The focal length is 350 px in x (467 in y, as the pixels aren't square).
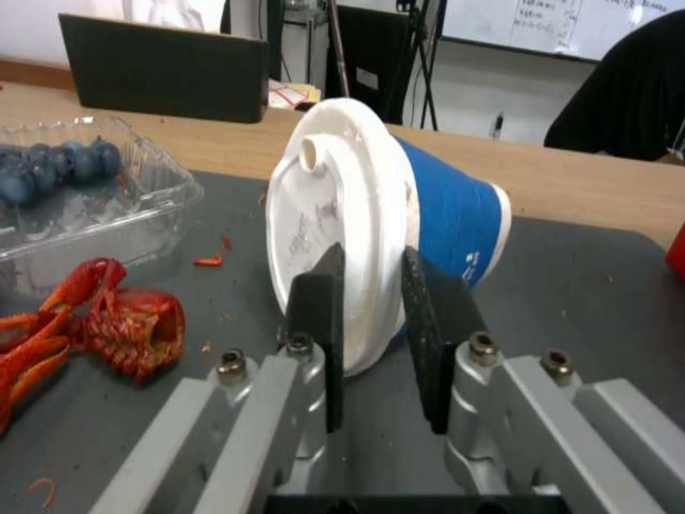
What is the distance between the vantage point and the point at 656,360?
0.195m

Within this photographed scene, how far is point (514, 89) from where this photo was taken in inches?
93.04

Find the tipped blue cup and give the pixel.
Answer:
(449,215)

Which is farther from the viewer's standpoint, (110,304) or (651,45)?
(651,45)

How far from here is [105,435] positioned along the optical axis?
0.426 feet

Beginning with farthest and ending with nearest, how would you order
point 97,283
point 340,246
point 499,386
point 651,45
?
1. point 651,45
2. point 97,283
3. point 340,246
4. point 499,386

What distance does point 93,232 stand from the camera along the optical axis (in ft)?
0.519

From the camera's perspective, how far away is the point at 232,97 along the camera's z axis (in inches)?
17.39

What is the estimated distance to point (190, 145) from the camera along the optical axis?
0.375 m

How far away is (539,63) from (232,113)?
247.4 cm

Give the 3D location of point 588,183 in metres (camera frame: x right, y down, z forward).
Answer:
(0.304, -0.069, 0.427)

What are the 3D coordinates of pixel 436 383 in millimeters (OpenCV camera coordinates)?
(23, 23, 86)

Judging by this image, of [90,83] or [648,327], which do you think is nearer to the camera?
[648,327]

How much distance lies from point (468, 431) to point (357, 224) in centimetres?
6.1

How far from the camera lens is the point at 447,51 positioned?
89.74 inches

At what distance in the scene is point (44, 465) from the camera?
0.395ft

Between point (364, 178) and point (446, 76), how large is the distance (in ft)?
8.194

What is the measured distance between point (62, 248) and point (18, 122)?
0.329 m
